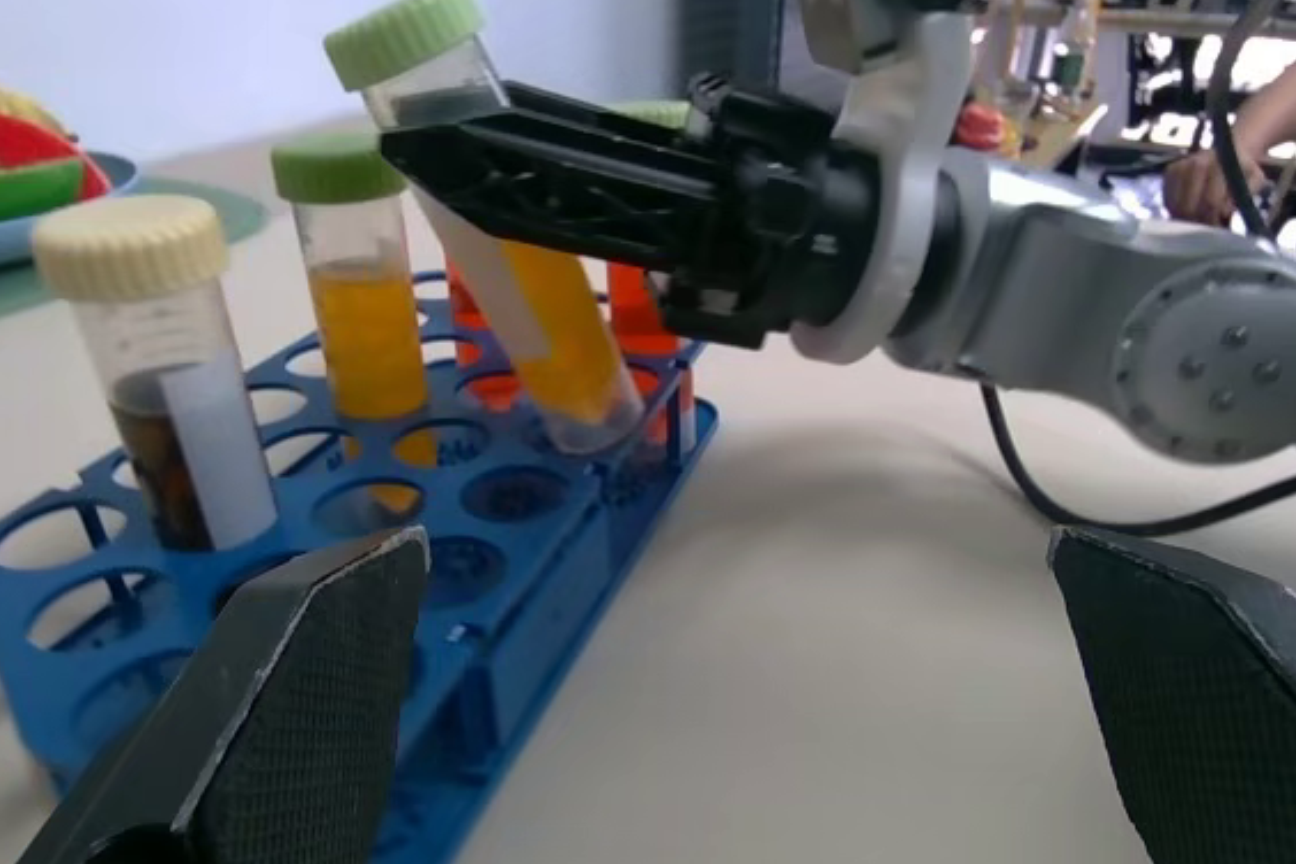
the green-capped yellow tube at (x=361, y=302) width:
2.9 centimeters
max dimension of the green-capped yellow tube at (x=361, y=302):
7.9 centimeters
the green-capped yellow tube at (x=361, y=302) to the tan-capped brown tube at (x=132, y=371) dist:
7.4 centimeters
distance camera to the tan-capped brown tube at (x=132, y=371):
18.4 centimeters
